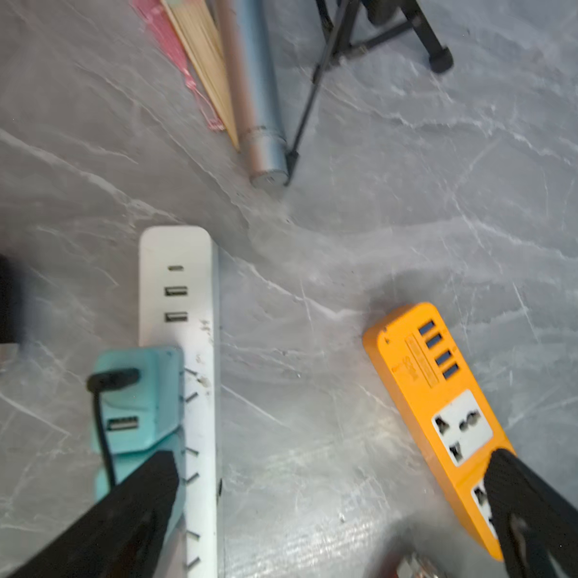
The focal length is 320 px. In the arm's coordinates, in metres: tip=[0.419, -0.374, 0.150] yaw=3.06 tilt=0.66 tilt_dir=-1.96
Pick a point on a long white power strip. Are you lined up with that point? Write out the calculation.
Long white power strip: at (177, 309)
Going straight down, the gripper lands at: (290, 395)
Error right in the image ≈ -0.068 m
Error up in the image ≈ 0.051 m
Image right, in the arm's axes = (cos(yaw), sin(yaw)) = (cos(3.06), sin(3.06)) = (-0.997, 0.082)
Image up, in the arm's axes = (-sin(yaw), cos(yaw)) = (-0.082, -0.997)
Move = error right × image right + error up × image up = -0.068 × (-0.997, 0.082) + 0.051 × (-0.082, -0.997) = (0.064, -0.056) m
New position = tip + move = (0.419, -0.374) + (0.064, -0.056) = (0.483, -0.430) m
Length of the move = √(0.064² + (-0.056)²) = 0.085 m
Lined up (within 0.02 m)? 0.085 ≥ 0.02, so no
